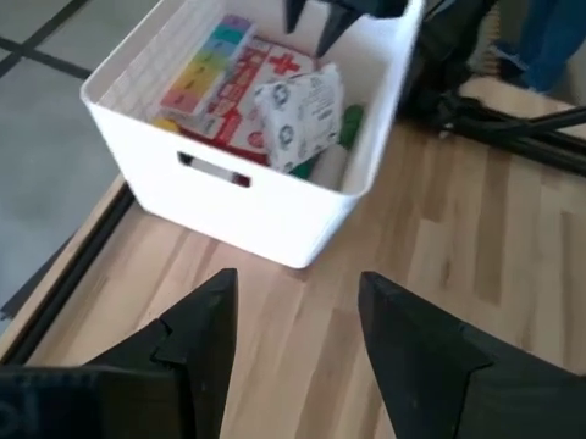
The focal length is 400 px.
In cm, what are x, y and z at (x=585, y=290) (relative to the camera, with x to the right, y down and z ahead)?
(42.8, 10.5, 60.2)

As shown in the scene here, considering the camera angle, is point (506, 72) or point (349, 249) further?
point (506, 72)

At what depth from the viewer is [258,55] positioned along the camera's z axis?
62.5 cm

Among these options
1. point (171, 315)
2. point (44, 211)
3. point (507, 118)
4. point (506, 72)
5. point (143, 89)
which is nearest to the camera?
point (171, 315)

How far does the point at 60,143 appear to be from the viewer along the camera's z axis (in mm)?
1562

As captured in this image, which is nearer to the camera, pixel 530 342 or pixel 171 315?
pixel 171 315

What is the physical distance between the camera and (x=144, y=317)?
0.485 metres

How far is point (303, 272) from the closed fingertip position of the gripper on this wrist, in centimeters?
44.4

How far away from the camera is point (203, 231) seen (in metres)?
0.544

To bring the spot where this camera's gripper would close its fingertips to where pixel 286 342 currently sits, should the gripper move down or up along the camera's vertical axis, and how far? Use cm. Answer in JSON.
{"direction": "down", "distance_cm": 13.5}

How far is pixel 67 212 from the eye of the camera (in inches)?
55.69

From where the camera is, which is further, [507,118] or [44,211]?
[44,211]

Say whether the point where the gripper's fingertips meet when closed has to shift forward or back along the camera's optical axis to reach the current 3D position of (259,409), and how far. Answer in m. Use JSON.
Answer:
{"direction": "forward", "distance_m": 0.344}

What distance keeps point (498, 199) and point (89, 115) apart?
5.300 ft

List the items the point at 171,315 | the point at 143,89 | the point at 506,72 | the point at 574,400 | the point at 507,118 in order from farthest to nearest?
the point at 506,72, the point at 507,118, the point at 143,89, the point at 171,315, the point at 574,400

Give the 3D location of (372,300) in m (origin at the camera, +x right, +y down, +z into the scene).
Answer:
(0.019, 0.020, 0.098)

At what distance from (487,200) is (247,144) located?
0.407 metres

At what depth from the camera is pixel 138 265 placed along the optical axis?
51.8cm

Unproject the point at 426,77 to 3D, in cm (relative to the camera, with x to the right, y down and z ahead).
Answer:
(22.6, -24.2, 68.8)

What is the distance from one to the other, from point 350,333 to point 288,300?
0.091 metres

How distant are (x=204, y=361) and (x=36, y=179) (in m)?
1.710

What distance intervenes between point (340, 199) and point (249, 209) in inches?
4.72

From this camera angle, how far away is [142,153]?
409 mm

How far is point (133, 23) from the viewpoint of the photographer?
2006 millimetres

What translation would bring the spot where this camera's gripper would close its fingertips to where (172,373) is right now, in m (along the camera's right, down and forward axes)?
(-0.021, 0.002, -0.054)

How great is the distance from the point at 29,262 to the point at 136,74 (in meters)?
1.164

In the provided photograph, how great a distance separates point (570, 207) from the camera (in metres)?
0.680
